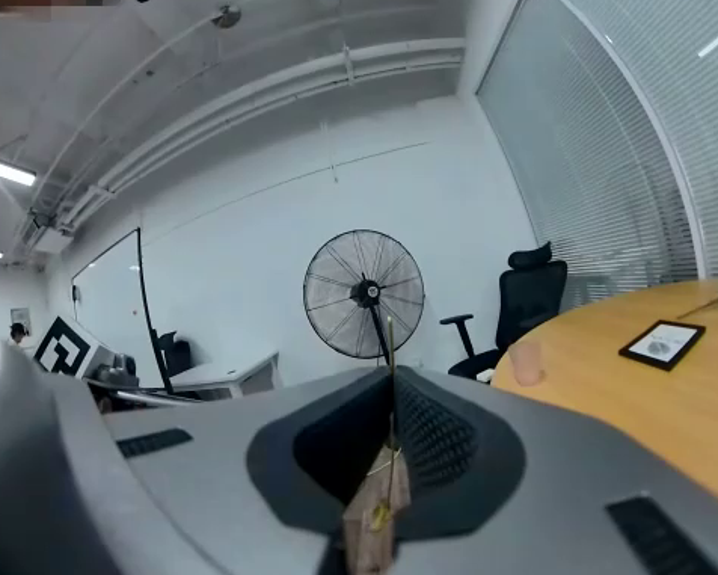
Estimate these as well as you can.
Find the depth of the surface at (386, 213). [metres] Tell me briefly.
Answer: Somewhere near 1.72 m.
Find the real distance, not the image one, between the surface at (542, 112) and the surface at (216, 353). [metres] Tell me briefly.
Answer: I get 3.08 m.
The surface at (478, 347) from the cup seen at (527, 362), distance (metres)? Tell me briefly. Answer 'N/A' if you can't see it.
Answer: Around 1.34 m.
